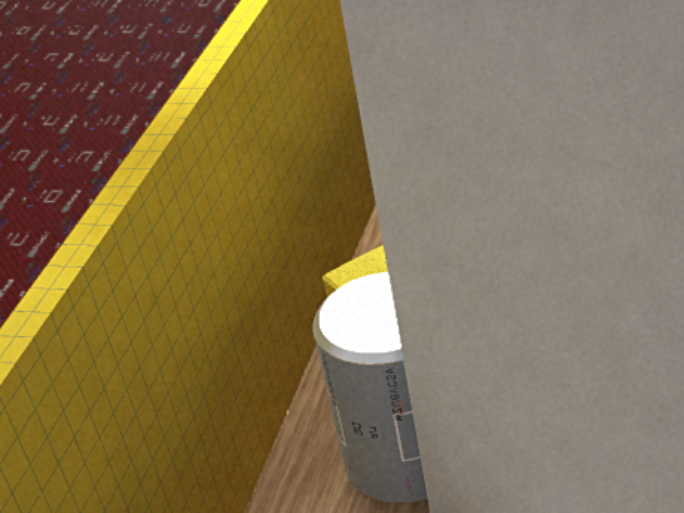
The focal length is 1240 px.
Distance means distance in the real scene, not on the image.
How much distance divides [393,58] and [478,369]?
147mm

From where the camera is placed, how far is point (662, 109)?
1.205 feet

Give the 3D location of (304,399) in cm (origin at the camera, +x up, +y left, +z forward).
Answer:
(-8.8, 2.3, 76.4)

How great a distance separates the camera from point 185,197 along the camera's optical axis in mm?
749

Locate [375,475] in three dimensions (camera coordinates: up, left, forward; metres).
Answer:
(-0.118, -0.018, 0.668)

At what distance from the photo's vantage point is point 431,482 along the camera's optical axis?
25.38 inches

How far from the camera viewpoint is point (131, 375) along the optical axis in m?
0.689

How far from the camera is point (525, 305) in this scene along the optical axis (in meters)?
0.485

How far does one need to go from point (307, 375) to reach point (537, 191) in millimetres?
366

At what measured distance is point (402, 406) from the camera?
633 millimetres

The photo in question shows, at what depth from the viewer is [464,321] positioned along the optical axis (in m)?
0.533

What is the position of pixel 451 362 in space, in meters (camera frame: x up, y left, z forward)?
(-0.048, -0.050, 0.561)

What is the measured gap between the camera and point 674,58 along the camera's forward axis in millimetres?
353

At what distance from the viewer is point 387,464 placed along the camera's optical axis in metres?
0.659
